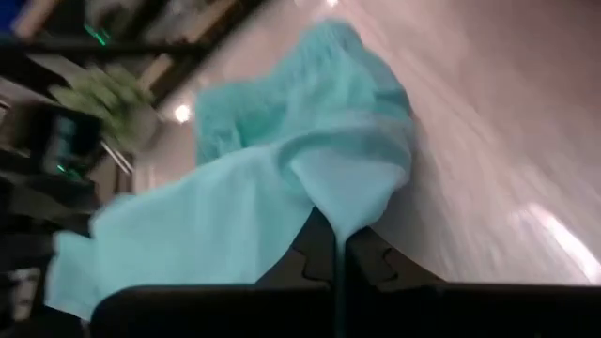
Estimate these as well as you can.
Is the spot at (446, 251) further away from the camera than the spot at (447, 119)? No
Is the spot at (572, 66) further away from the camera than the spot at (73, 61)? No
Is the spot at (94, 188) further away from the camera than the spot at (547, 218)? Yes
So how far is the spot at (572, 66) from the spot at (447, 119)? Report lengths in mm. 94mm
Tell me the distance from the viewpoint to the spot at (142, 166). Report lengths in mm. 579mm
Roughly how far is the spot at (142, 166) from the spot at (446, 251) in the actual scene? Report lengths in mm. 547mm
